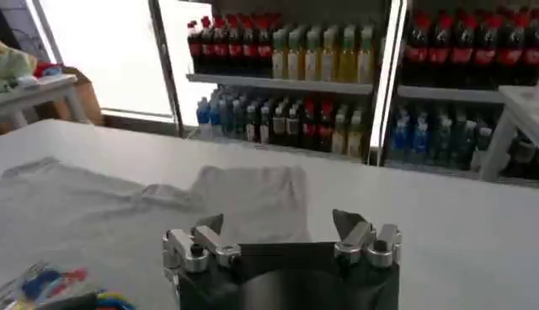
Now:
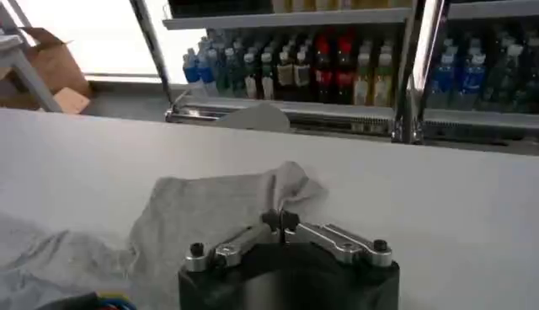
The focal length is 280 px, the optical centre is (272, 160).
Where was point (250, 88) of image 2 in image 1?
[250, 132]
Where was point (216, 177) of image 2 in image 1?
[234, 168]
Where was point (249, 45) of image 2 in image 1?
[252, 99]
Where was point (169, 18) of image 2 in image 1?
[192, 73]
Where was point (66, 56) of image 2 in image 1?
[90, 92]
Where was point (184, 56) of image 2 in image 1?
[198, 103]
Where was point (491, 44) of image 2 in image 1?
[434, 117]
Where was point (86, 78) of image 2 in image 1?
[101, 112]
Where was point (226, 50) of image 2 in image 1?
[234, 101]
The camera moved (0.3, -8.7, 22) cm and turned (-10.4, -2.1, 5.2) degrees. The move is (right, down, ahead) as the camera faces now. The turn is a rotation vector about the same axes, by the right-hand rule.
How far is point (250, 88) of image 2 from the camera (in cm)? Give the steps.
Match in image 1: (250, 132)
Lens distortion: small
Without the rotation = (250, 132) rotated by (10.4, 2.1, -5.2) degrees = (255, 81)
Shift in y = 81 - 88 = -7 px, too small to triangulate
Depth by eye ~ 114.9 cm
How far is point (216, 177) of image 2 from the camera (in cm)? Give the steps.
Match in image 1: (234, 168)
Lens distortion: small
Without the rotation = (234, 168) rotated by (10.4, 2.1, -5.2) degrees = (243, 120)
Shift in y = 120 - 177 = -57 px
Pixels from centre = 120 - 160 = -40 px
Depth = (focal length * move down - pixels from centre * move ahead) / shift = (280 * (-8.7) - (-40) * 22) / (-57) = (-2436 - (-880)) / (-57) = -1556 / (-57) = 27.3 cm
